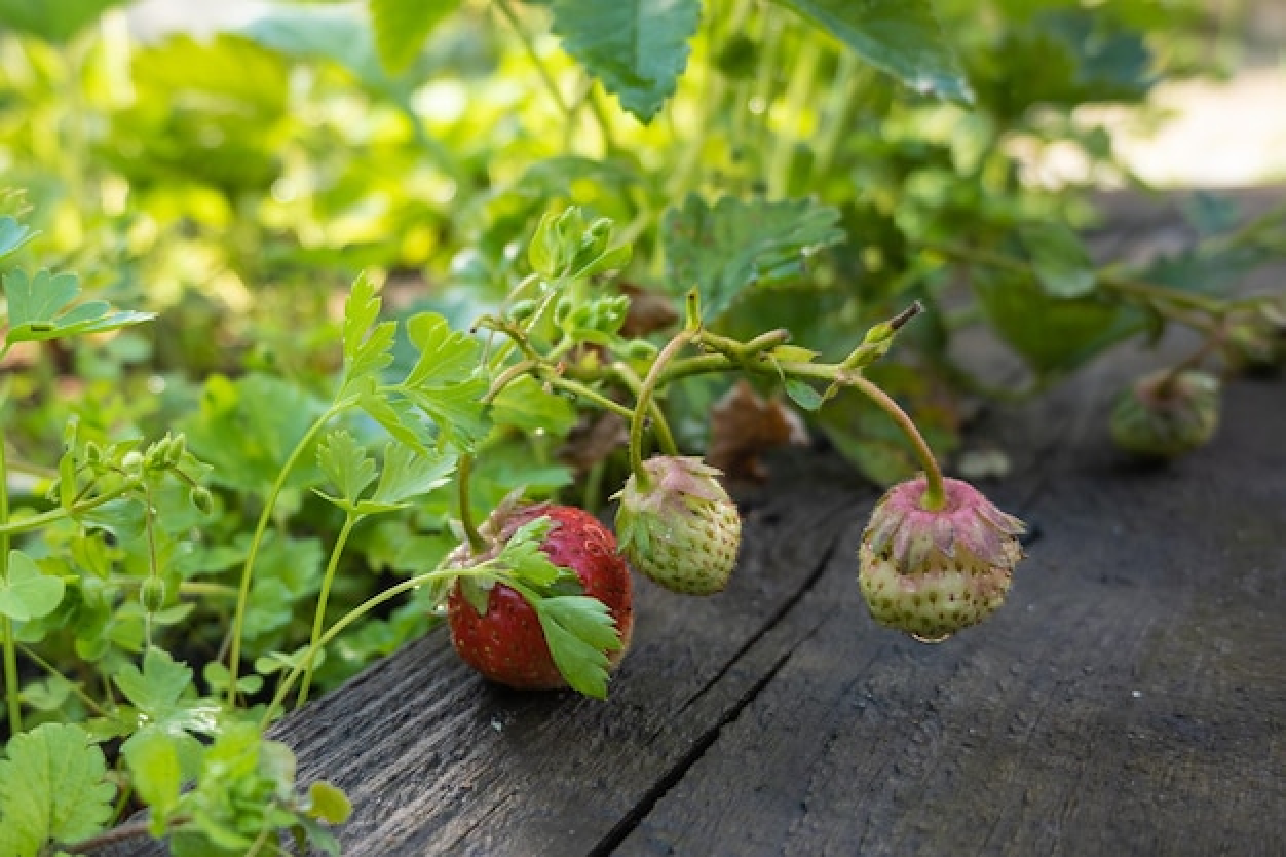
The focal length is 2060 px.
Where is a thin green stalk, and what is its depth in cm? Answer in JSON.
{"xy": [259, 543], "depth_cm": 35.4}
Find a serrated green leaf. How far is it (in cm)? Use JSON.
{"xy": [742, 245], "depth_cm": 40.0}
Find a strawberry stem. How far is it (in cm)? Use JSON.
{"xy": [652, 387], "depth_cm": 31.2}
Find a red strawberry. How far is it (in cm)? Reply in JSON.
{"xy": [512, 613], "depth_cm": 33.1}
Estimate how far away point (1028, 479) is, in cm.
45.6
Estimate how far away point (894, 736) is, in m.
0.331
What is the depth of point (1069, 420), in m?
0.500
